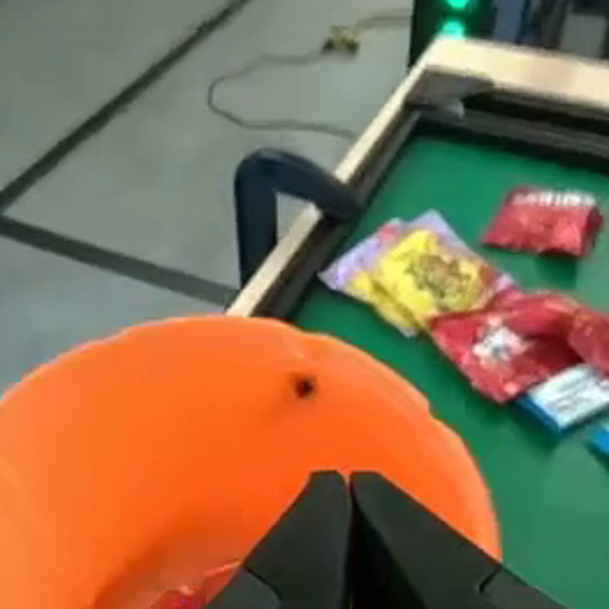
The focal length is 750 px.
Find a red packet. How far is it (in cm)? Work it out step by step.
Position in the image: (549, 221)
Endpoints: (496, 215), (600, 226)
Apparent size = sqrt((600 - 496)**2 + (226 - 215)**2) = 105 px
Real size ~ 6.9 cm
Distance = focal length * real size / apparent size = 750 * 6.9 / 105 = 49.3 cm
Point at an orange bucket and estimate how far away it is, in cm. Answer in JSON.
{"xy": [123, 475], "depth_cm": 31.6}
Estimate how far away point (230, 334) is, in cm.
28.5
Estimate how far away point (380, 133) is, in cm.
59.3
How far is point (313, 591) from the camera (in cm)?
6.9
